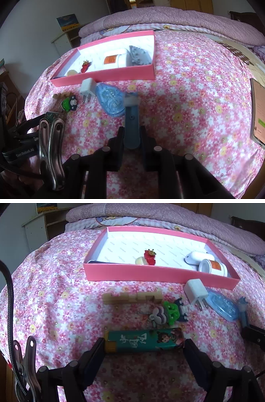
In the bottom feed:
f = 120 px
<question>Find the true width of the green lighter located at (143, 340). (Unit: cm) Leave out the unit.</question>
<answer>2.0</answer>
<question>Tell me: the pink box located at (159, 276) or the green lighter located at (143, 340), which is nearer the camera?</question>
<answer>green lighter</answer>
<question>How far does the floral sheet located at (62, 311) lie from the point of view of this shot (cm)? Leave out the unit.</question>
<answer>13.3</answer>
